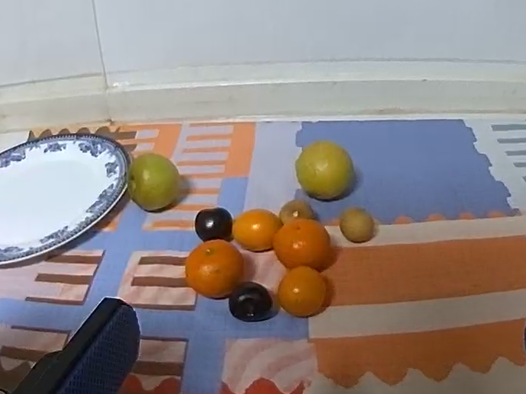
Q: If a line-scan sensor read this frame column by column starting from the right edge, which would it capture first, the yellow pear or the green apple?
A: The yellow pear.
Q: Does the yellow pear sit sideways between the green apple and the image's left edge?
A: No.
